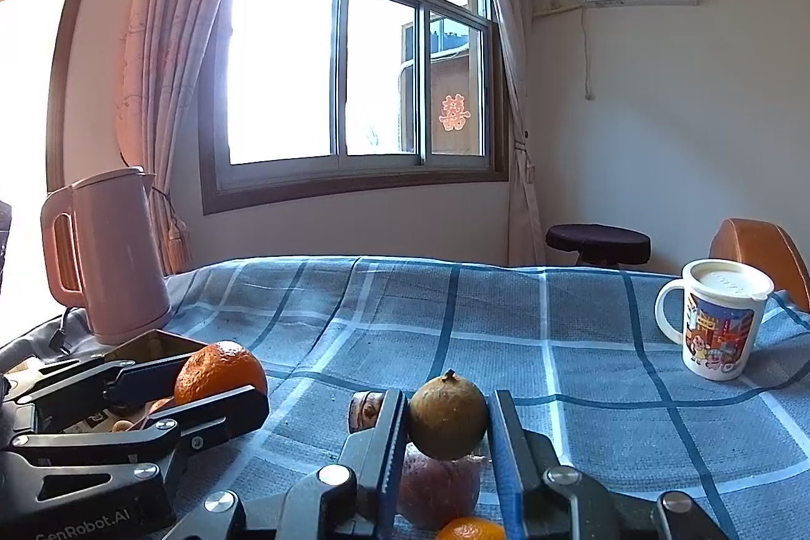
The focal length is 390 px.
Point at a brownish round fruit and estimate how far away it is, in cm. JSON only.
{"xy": [447, 411], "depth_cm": 10.9}
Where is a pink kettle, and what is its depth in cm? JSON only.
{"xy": [121, 292], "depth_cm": 37.9}
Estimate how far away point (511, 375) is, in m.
0.33
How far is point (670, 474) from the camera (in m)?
0.20
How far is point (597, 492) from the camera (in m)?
0.07
